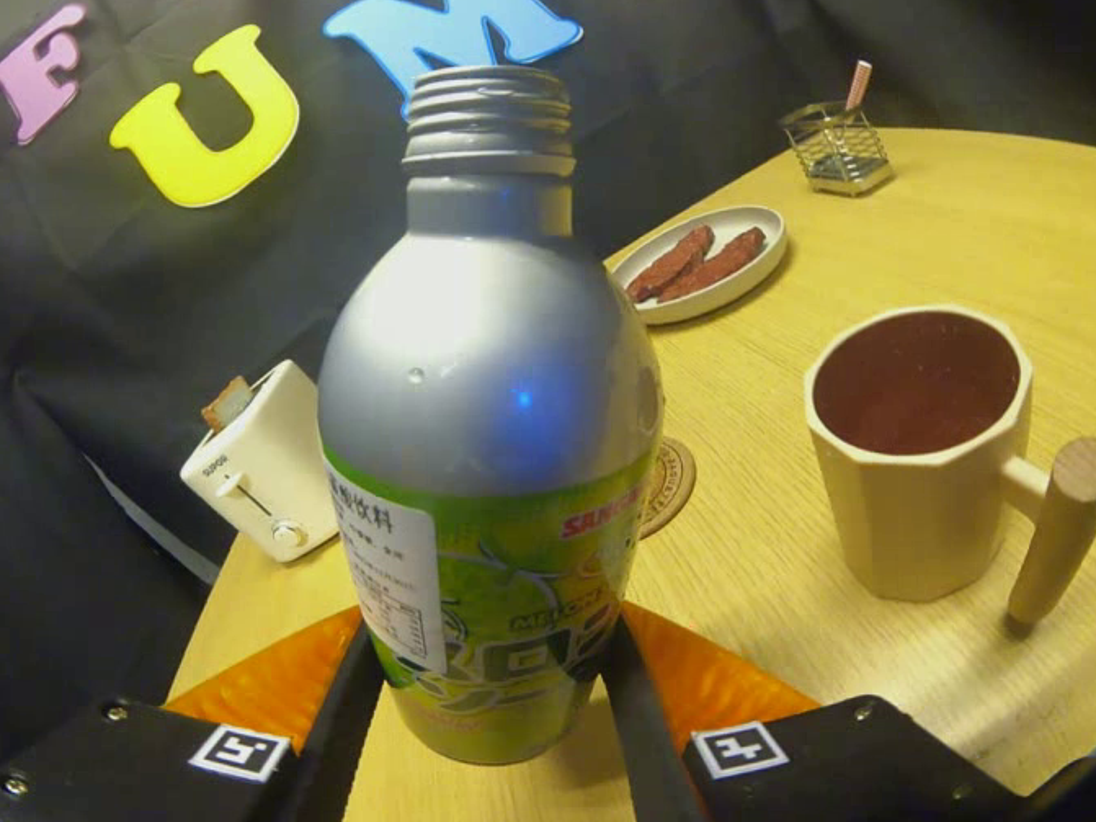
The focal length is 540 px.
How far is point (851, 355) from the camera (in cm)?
15.5
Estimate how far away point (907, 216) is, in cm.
34.8
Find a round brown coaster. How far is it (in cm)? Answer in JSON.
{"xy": [668, 486], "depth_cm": 28.4}
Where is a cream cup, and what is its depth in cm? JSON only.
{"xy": [913, 471], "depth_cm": 10.5}
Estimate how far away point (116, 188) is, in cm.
61.0
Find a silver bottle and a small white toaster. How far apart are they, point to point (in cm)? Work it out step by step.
Silver bottle: at (489, 381), depth ≈ 7.3 cm
Small white toaster: at (265, 463), depth ≈ 42.3 cm
Gap across the image ≈ 20.6 cm
Depth gap = 42.3 - 7.3 = 35.0 cm
Distance = √(gap across the image² + depth gap²) = √(20.6² + 35.0²) = 40.6 cm
